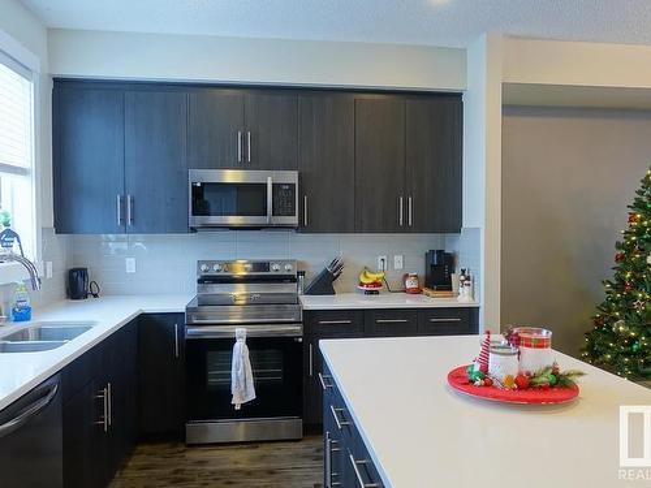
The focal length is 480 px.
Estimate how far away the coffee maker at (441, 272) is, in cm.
366.2
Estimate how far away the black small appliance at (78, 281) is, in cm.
333.4
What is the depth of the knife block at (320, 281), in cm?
358.4
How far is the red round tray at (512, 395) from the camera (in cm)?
130.8
